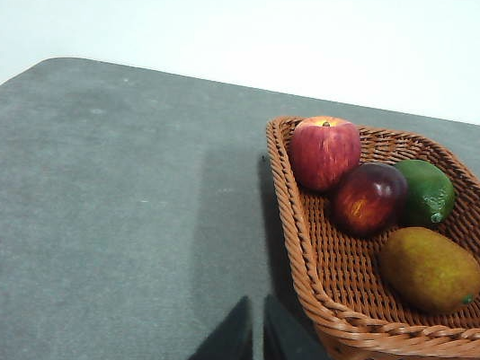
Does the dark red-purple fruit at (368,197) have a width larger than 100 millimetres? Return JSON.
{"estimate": false}
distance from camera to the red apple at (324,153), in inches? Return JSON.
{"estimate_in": 14.5}
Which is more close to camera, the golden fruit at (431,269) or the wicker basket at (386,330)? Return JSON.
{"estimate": "wicker basket"}
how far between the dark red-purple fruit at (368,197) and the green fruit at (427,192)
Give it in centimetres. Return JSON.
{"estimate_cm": 6.2}
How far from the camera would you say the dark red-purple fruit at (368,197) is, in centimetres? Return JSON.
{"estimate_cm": 32.8}
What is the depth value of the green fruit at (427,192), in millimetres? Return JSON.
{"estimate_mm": 353}
